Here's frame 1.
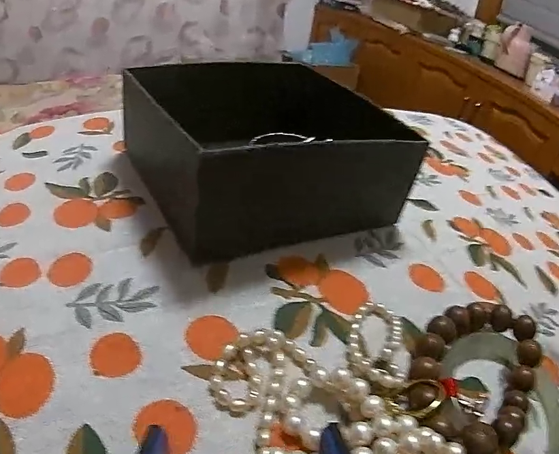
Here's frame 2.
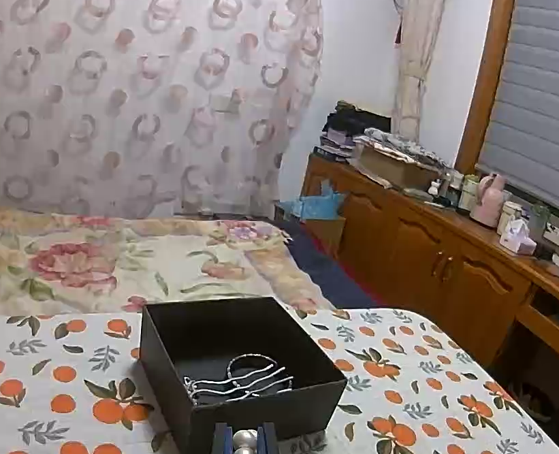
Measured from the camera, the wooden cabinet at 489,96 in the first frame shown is 1359 millimetres away.
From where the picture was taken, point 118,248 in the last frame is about 1210 millimetres away.
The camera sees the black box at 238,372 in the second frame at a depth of 362 millimetres.
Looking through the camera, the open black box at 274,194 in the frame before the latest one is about 178 millimetres away.
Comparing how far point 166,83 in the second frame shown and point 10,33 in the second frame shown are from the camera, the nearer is point 10,33 in the second frame shown.
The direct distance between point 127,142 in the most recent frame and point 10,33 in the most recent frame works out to 856 millimetres.
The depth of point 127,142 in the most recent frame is 2009 millimetres.
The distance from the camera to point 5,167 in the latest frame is 1735 millimetres.
